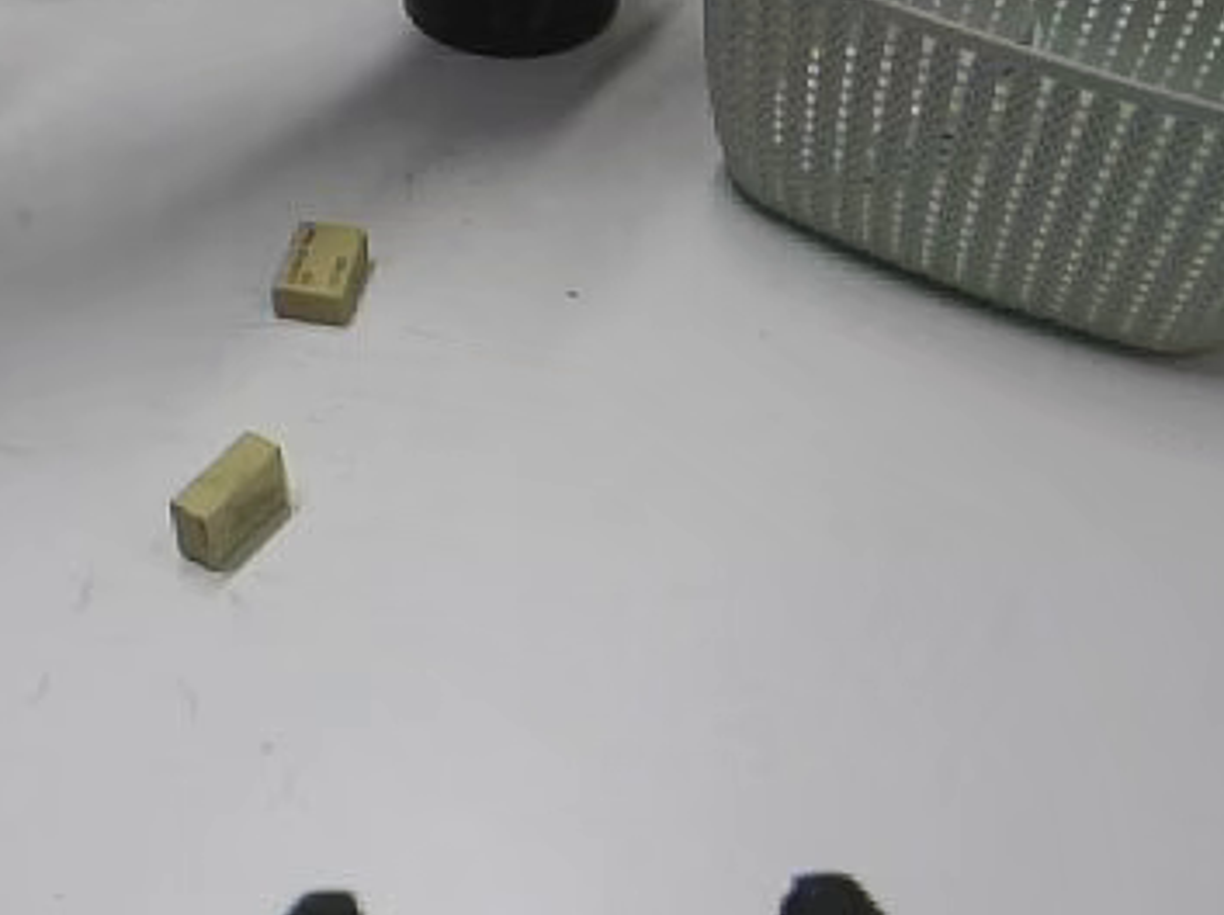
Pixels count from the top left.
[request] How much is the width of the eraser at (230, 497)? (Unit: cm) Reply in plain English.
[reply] Close to 3.6 cm.
